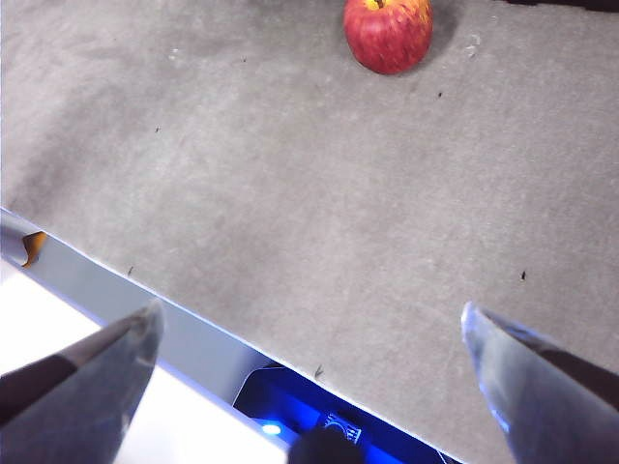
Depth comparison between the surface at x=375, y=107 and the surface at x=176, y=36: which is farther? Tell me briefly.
The surface at x=176, y=36 is more distant.
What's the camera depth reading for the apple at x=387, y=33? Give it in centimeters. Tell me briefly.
I'd say 34.0 cm.
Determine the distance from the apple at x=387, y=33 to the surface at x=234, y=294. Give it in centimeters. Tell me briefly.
Somewhere around 24.7 cm.
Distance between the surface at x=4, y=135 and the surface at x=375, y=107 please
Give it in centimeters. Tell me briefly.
My estimate is 50.8 cm.
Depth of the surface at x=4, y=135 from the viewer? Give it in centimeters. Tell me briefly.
I'd estimate 58.2 cm.
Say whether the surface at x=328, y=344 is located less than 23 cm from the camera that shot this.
no
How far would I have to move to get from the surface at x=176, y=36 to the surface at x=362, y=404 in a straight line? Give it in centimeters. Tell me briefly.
I'd say 45.8 cm.
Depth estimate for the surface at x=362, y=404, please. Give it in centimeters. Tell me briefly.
That's 31.3 cm.
